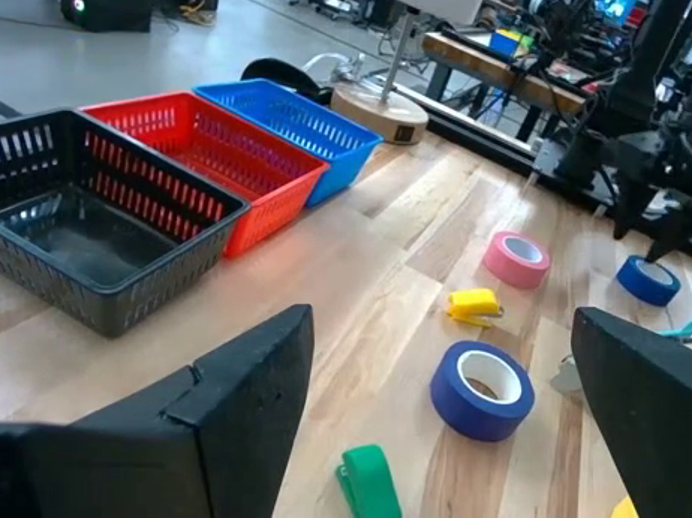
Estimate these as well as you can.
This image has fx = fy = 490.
The move from the basket at [101, 225] to the blue tape roll at [486, 418] in camera left/right, up/down and forward/back is 260 millimetres to the right, 117 millimetres down and 51 millimetres back.
The way the blue tape roll at [486, 418] must go, vertically in the frame, to land at the pink tape roll at [516, 261] is up.
Relative to the pink tape roll at [516, 261], the basket at [101, 225] is on the left in the image.
toward the blue tape roll at [486, 418], the camera-relative depth direction for the pink tape roll at [516, 261]: closer
